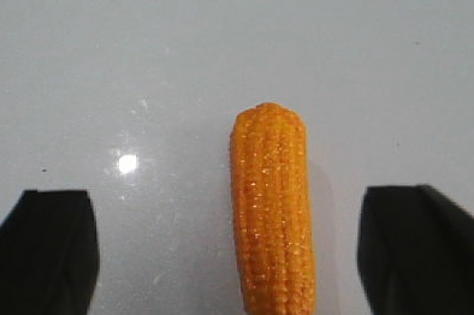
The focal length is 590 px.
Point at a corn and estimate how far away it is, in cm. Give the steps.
Pixel: (270, 177)
Edge pixels: (235, 233), (311, 227)
Apparent span = sqrt((311 - 235)^2 + (233 - 227)^2) = 76 px
Real span ≈ 4.0 cm
Distance = focal length * real span / apparent span = 590 * 4.0 / 76 = 31.1 cm
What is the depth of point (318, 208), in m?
0.358
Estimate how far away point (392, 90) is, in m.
0.401
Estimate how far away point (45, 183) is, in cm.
39.1
